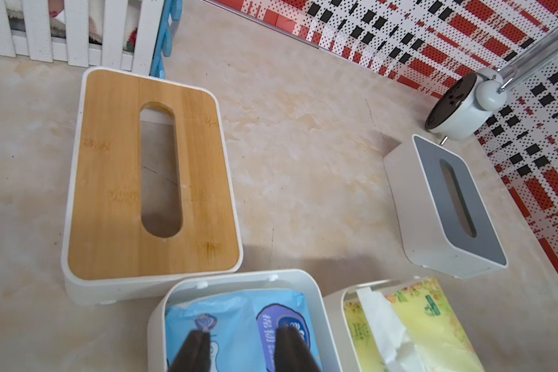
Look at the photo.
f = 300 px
1. hand lined up w/ the wooden-topped cover near (110, 173) to within 5 cm?
no
2. Along the approach axis only, how far from the fingertips to the wooden-topped cover near (110, 173)? Reply in plain English.
About 13.0 cm along the axis.
3. would 45 cm of forward travel leave the gripper short of the grey-topped cover near (452, 192)
no
4. How much left-right adjustment before the fingers are lined up with the grey-topped cover near (452, 192)? Reply in plain English.
30.3 cm right, more or less.
